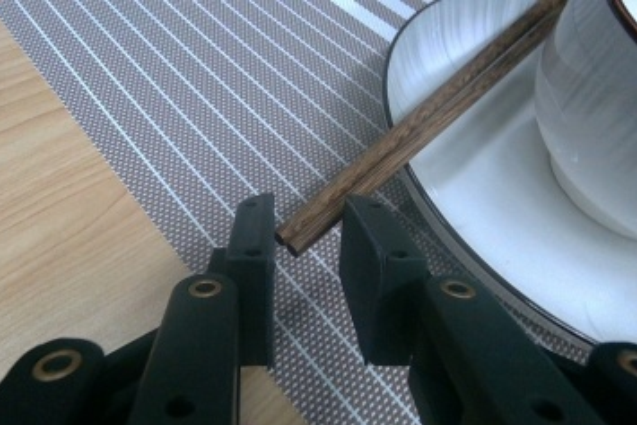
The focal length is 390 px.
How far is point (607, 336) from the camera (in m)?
0.120
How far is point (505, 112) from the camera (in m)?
0.169
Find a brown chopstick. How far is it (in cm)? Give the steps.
Location: (390, 153)
Edge pixels: (413, 111), (435, 137)
Size in pixels = √((435 - 413)² + (137 - 111)²) = 34 px
True size ≈ 1.1 cm
Distance = focal length × true size / size in pixels = 390 × 1.1 / 34 = 12.6 cm
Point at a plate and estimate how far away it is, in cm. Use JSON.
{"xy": [553, 262], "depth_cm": 13.5}
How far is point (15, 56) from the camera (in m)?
0.184
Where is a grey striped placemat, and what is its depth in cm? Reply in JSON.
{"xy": [218, 92], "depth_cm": 17.8}
